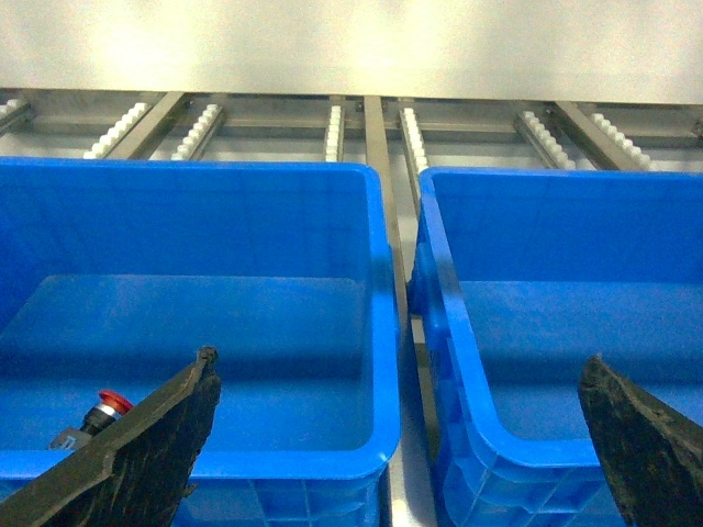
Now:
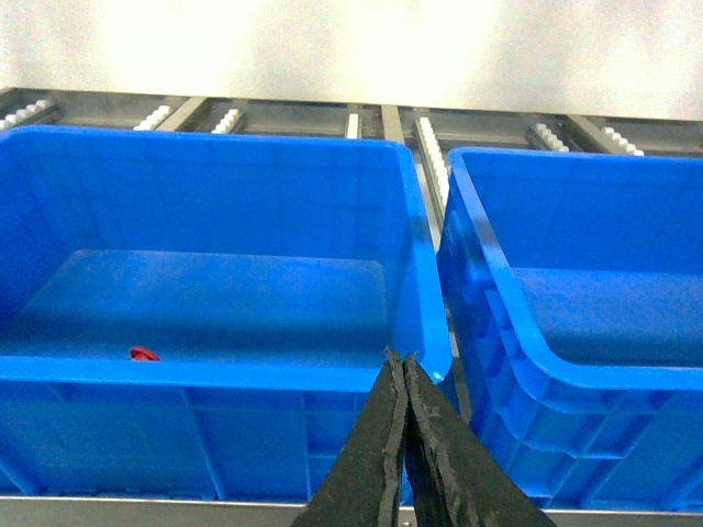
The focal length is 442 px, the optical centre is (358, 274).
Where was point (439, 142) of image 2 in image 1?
[423, 133]
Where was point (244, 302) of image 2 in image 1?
[217, 328]
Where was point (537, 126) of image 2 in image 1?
[525, 114]
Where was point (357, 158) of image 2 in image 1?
[325, 182]
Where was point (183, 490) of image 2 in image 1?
out of view
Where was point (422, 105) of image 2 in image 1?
[406, 95]
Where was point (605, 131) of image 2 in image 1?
[594, 118]
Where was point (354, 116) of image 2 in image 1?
[336, 109]
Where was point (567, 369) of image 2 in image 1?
[514, 446]
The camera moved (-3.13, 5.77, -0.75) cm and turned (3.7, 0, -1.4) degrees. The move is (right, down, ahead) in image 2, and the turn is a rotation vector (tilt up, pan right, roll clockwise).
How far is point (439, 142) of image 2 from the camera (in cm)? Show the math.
Same point in image 1: (423, 133)
Lens distortion: small
With the camera's turn undone = (423, 133) rotated by (-3.7, 0, 1.4) degrees = (425, 165)
Disparity in y = 165 - 142 = 23 px
Pixels from centre = 165 - 274 = -109 px
Depth = (focal length * move down - pixels from centre * move ahead) / disparity = (442 * 5.77 - (-109) * (-0.75)) / 23 = (2550.34 - 81.75) / 23 = 2468.59 / 23 = 107.3 cm
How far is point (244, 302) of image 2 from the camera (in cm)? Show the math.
Same point in image 1: (217, 328)
Lens distortion: small
With the camera's turn undone = (217, 328) rotated by (-3.7, 0, 1.4) degrees = (214, 354)
Disparity in y = 354 - 302 = 52 px
Pixels from centre = 354 - 274 = 80 px
Depth = (focal length * move down - pixels from centre * move ahead) / disparity = (442 * 5.77 - 80 * (-0.75)) / 52 = (2550.34 - (-60)) / 52 = 2610.34 / 52 = 50.2 cm
